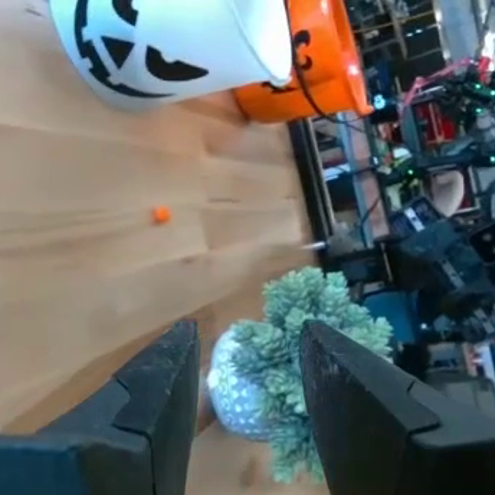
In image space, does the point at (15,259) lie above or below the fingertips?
above

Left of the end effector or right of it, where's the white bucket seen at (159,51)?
left

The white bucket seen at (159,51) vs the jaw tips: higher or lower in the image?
higher

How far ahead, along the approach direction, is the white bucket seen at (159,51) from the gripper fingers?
21.1 cm

